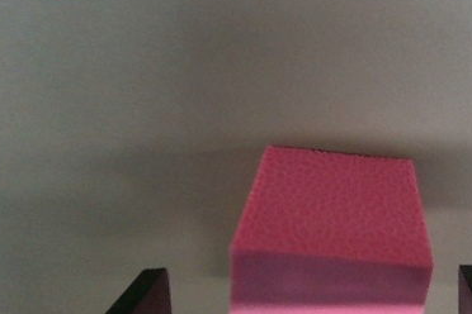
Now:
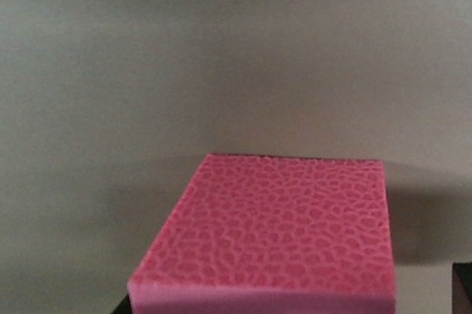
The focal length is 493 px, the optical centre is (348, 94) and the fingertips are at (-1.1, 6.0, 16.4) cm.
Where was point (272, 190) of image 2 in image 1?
[327, 179]
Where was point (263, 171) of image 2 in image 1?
[316, 163]
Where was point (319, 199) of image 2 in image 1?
[366, 188]
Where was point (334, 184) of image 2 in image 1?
[376, 177]
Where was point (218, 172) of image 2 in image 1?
[280, 162]
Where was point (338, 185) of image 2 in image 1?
[379, 178]
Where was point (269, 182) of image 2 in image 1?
[324, 173]
